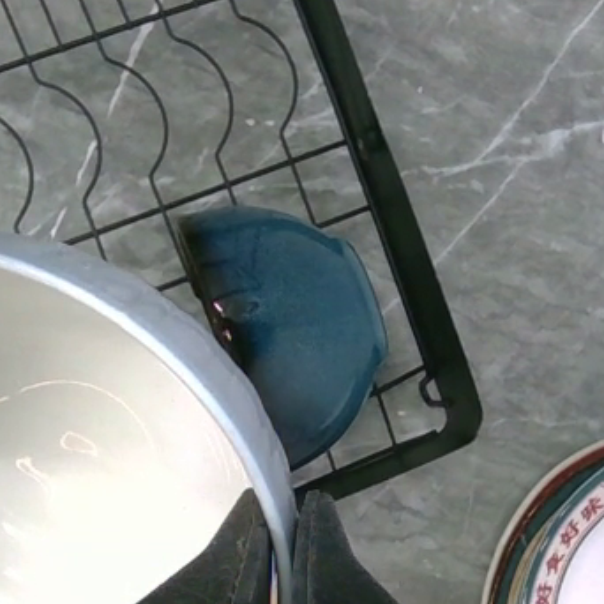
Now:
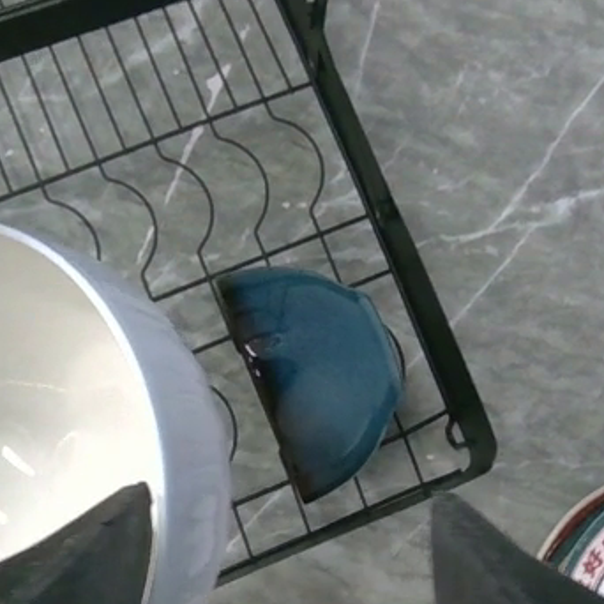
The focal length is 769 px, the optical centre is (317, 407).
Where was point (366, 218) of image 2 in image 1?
[344, 144]
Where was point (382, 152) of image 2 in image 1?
[363, 66]
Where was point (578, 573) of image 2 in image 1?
[555, 543]
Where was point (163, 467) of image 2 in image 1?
moved
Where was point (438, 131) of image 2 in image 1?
[426, 43]
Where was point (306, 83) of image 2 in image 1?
out of view
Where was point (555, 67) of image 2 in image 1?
out of view
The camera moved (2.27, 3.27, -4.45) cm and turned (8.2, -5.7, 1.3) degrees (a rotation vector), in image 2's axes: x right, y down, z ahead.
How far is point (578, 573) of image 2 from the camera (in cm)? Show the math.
Same point in image 1: (555, 543)
Lens distortion: small
Without the rotation = (555, 543) rotated by (-8.2, 5.7, -1.3) degrees = (657, 661)
Disparity in y = 661 − 573 = 88 px
Pixels from centre = 661 − 407 = 254 px
Depth = (focal length × move down − pixels from centre × move ahead) / disparity = (769 × 3.27 − 254 × (-4.45)) / 88 = (2514.63 − (-1130.3)) / 88 = 3644.93 / 88 = 41.4 cm
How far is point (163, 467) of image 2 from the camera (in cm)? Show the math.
Same point in image 1: it moved, so can't triangulate
Depth ≈ 13.9 cm
